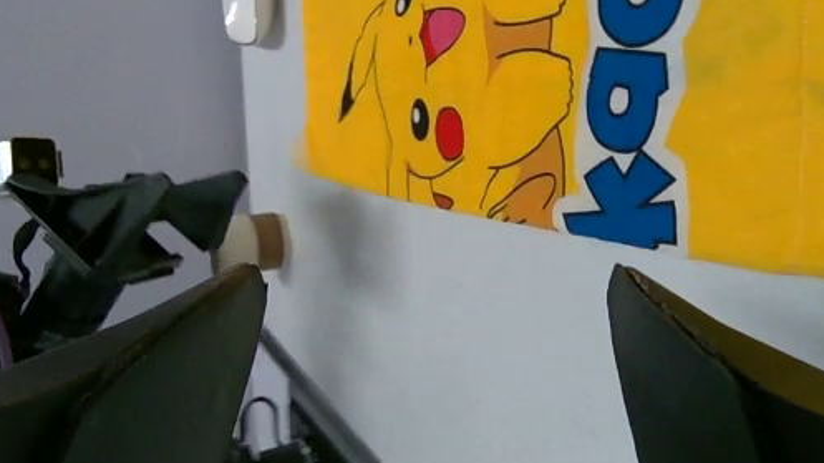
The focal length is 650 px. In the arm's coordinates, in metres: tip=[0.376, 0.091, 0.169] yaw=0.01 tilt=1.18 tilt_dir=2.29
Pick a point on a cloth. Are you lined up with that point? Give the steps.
Cloth: at (655, 22)
Where the gripper would land if lowered vertically: (801, 230)
Error right in the image ≈ -0.068 m
Error up in the image ≈ 0.081 m
Image right, in the arm's axes = (cos(yaw), sin(yaw)) = (cos(0.01), sin(0.01)) = (1.000, 0.010)
Image up, in the arm's axes = (-sin(yaw), cos(yaw)) = (-0.010, 1.000)
Move = error right × image right + error up × image up = -0.068 × (1.000, 0.010) + 0.081 × (-0.010, 1.000) = (-0.069, 0.080) m
Target = tip + move = (0.376, 0.091) + (-0.069, 0.080) = (0.307, 0.171) m
Length of the move = √((-0.069)² + 0.080²) = 0.106 m
Lined up (within 0.02 m)? 0.106 ≥ 0.02, so no
